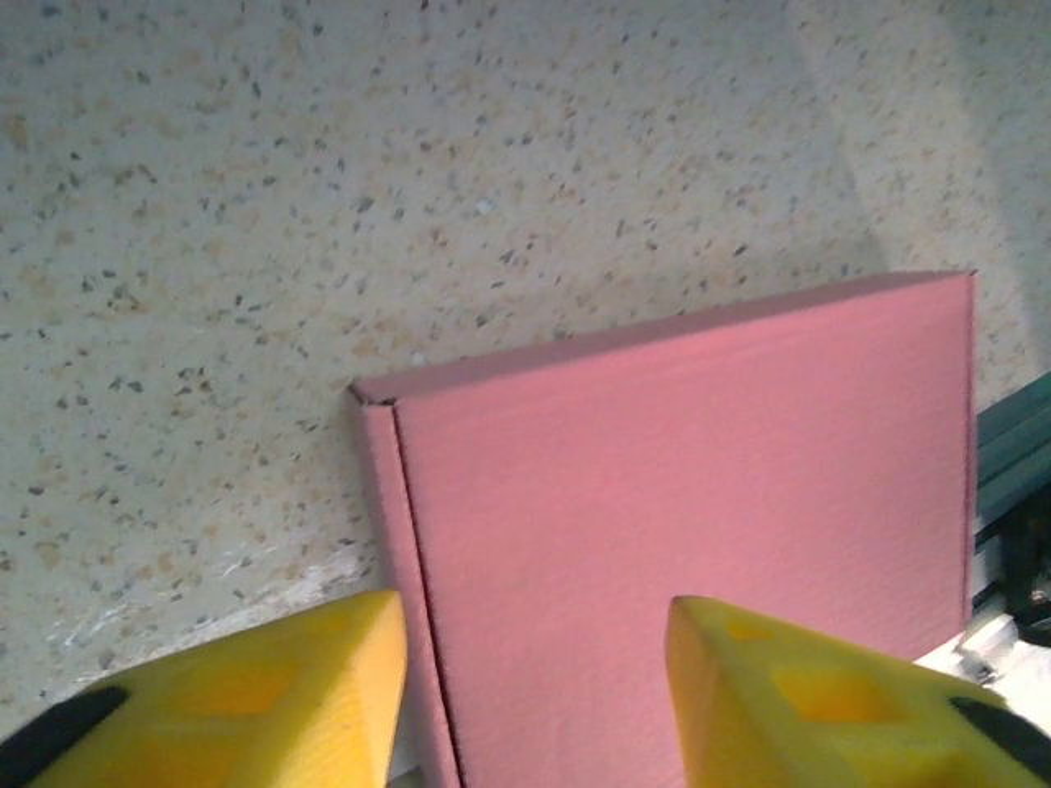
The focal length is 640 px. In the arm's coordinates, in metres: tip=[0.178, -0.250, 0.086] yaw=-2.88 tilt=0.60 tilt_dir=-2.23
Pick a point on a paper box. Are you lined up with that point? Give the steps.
Paper box: pixel (764, 455)
Spot straight below the gripper: (429, 532)
Gap right in the picture ~ 0.095 m
Gap up in the picture ~ 0.007 m
Picture right, in the arm's axes = (cos(yaw), sin(yaw)) = (cos(-2.88), sin(-2.88)) = (-0.966, -0.259)
Picture up, in the arm's axes = (-sin(yaw), cos(yaw)) = (0.259, -0.966)
Move = gap right * picture right + gap up * picture up = 0.095 * (-0.966, -0.259) + 0.007 * (0.259, -0.966) = (-0.090, -0.031) m
New position = tip + move = (0.178, -0.250) + (-0.090, -0.031) = (0.088, -0.281) m
Distance to move = sqrt((-0.090)**2 + (-0.031)**2) = 0.095 m
Lined up (within 0.02 m)? 0.095 >= 0.02, so no
